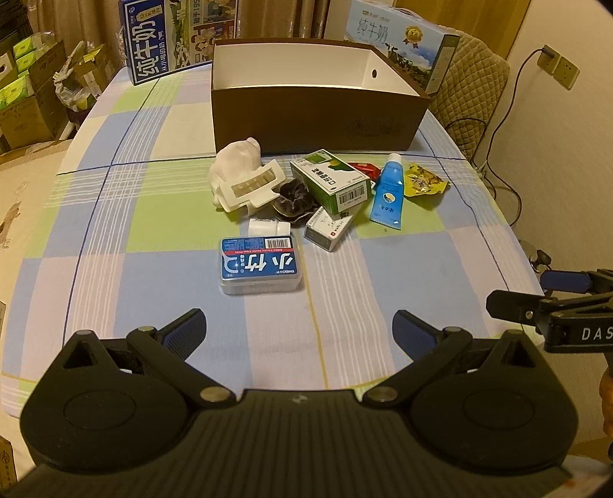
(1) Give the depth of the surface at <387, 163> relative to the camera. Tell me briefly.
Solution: Measured from the camera, the surface at <387, 163> is 42.5 centimetres away.
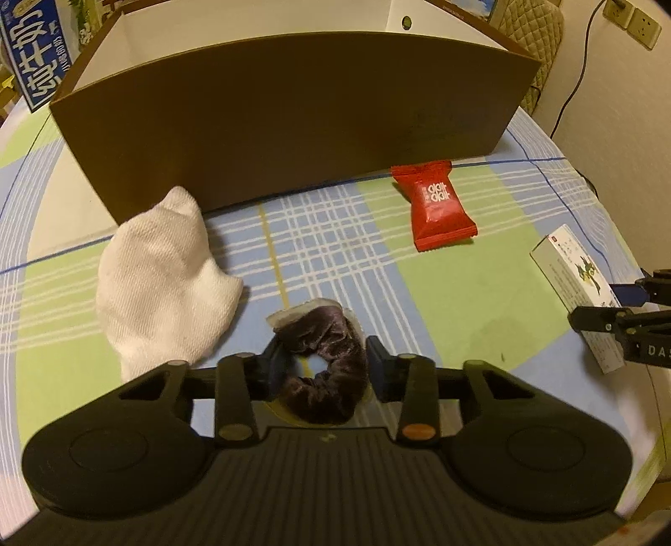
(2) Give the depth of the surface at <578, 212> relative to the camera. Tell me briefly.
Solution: Measured from the camera, the surface at <578, 212> is 25.7 centimetres away.
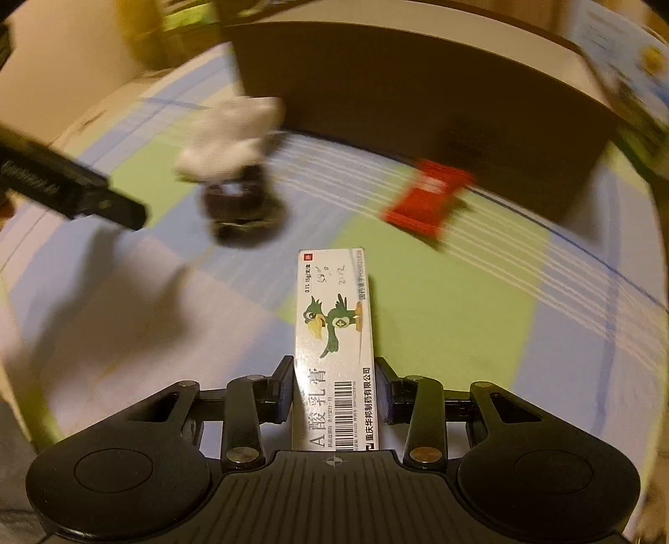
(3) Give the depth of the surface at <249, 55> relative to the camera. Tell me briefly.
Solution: Measured from the camera, the surface at <249, 55> is 22.2 centimetres away.
